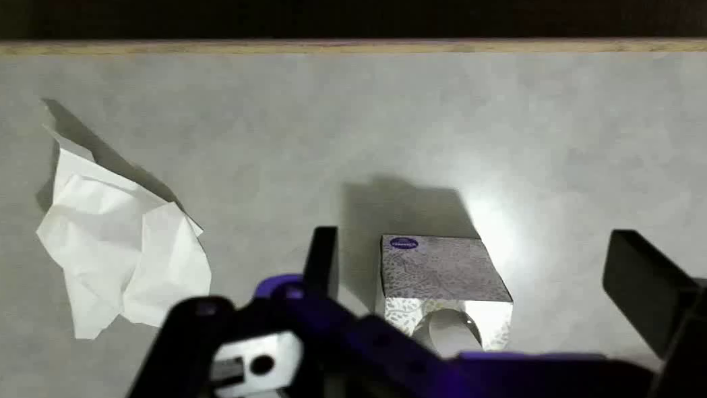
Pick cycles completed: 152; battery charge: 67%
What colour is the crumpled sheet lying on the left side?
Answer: The crumpled sheet is white.
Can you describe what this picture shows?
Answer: A gripper's dark parts reach over a grey surface holding a patterned box and a crumpled white tissue.
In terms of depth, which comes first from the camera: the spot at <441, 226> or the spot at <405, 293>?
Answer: The spot at <405, 293>.
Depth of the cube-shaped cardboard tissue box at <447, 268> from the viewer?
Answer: 48.1 centimetres.
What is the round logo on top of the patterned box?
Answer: It's an oval, not round.
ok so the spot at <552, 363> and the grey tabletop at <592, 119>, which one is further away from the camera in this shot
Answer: The grey tabletop at <592, 119>.
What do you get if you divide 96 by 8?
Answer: Dividing 96 by 8 gives 12.
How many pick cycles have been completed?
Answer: 152 cycles
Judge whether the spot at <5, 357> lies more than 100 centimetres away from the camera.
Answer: No.
